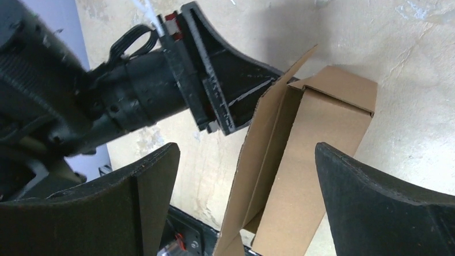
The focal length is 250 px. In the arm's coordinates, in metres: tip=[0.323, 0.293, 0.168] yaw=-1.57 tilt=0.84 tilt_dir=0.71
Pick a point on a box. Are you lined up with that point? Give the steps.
Box: pixel (314, 110)
Where the gripper would land, going straight down: (290, 124)
Offset right in the picture ≈ 0.018 m
Offset up in the picture ≈ 0.013 m
Picture right, in the arm's axes = (cos(yaw), sin(yaw)) = (cos(-1.57), sin(-1.57)) = (0.001, -1.000)
Picture up, in the arm's axes = (-sin(yaw), cos(yaw)) = (1.000, 0.001)
Move = offset right * picture right + offset up * picture up = 0.018 * (0.001, -1.000) + 0.013 * (1.000, 0.001) = (0.013, -0.018) m
Target = tip + move = (0.323, 0.293) + (0.013, -0.018) = (0.336, 0.275) m
Length of the move = sqrt(0.013^2 + (-0.018)^2) = 0.022 m
Lined up (within 0.02 m)? 0.022 >= 0.02, so no
